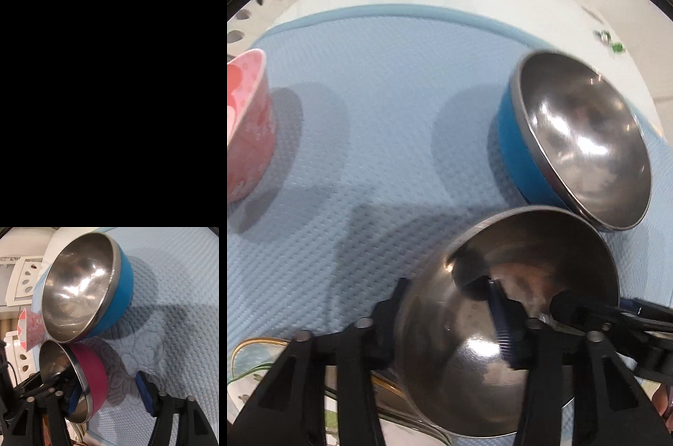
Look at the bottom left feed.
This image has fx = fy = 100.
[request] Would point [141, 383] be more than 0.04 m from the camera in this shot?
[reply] Yes
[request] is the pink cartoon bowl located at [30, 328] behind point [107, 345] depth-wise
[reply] Yes
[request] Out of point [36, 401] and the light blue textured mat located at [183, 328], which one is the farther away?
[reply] light blue textured mat located at [183, 328]
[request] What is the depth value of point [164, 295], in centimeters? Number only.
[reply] 9.3
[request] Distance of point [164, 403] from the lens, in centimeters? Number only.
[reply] 5.8
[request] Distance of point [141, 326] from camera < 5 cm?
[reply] No
